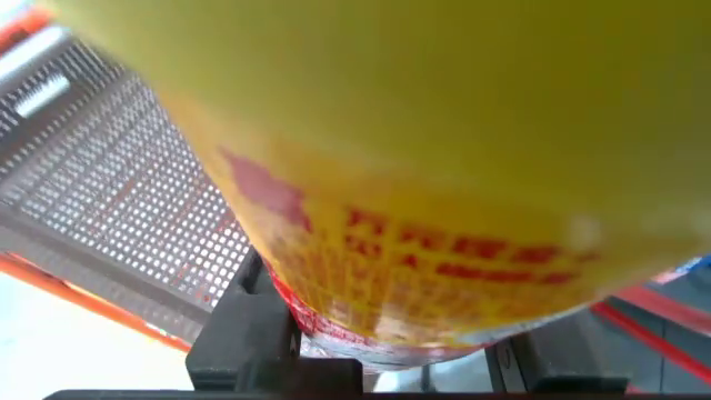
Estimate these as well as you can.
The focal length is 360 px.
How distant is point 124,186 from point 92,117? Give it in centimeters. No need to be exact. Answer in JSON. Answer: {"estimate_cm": 12}
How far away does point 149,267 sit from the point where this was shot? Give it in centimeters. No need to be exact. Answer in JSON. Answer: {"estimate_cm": 41}
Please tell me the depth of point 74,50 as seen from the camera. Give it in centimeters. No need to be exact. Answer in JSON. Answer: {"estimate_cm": 47}
